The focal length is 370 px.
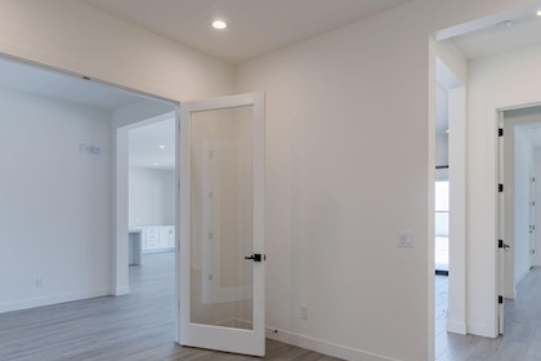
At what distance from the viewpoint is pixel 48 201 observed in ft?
17.8

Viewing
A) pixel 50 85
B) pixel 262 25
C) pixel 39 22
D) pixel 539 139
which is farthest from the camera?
pixel 539 139

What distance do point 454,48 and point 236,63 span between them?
2.37 meters

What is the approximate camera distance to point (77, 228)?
5.73m

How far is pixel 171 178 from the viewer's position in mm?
14288

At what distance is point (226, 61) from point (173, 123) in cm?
274

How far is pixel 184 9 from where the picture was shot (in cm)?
330

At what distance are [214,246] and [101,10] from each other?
7.82ft

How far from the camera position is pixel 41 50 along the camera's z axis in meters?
2.88

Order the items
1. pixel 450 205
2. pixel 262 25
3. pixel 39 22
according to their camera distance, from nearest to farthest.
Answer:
1. pixel 39 22
2. pixel 262 25
3. pixel 450 205

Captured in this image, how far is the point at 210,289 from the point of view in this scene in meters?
3.76

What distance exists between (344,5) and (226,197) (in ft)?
6.83

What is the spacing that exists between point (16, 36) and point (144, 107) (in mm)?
2893

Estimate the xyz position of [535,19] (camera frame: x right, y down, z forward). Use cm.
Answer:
(234, -140, 339)

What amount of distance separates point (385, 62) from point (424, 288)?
195cm

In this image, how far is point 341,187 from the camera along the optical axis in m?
3.51

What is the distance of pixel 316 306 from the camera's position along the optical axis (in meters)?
3.58

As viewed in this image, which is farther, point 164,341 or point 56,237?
point 56,237

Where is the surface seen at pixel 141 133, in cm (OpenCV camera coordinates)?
(-272, -96, 779)

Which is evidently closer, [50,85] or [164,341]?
[164,341]

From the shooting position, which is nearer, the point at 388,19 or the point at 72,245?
the point at 388,19

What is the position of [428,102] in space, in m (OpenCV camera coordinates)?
(1.27, -0.62, 3.04)

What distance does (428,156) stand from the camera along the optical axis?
301 centimetres
